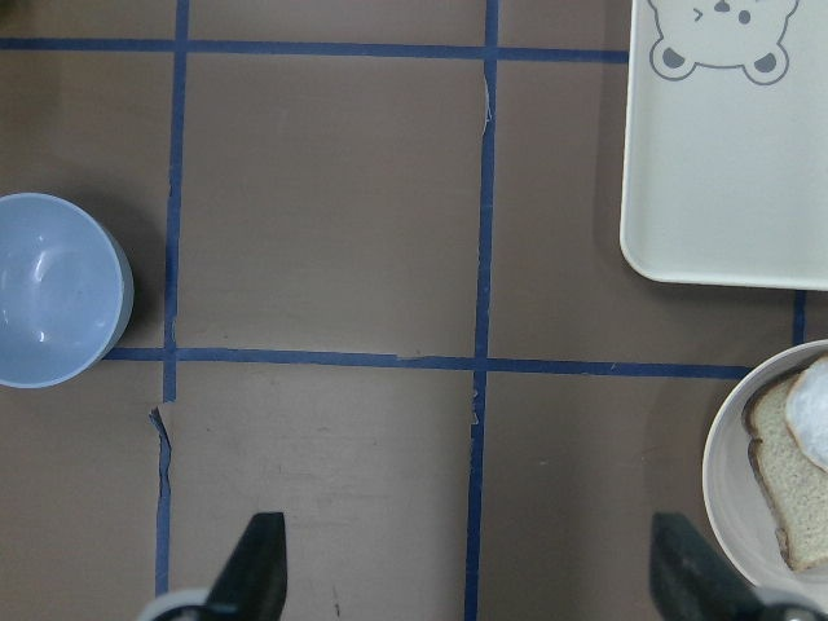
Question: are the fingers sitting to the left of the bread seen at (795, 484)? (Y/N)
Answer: Y.

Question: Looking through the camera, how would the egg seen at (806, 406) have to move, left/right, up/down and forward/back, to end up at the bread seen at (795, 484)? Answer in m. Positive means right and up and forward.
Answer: (+0.00, -0.06, +0.01)

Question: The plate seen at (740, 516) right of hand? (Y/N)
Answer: Y.

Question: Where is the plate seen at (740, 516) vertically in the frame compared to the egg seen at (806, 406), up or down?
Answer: down

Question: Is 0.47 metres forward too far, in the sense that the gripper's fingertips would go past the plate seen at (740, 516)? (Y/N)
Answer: Y.

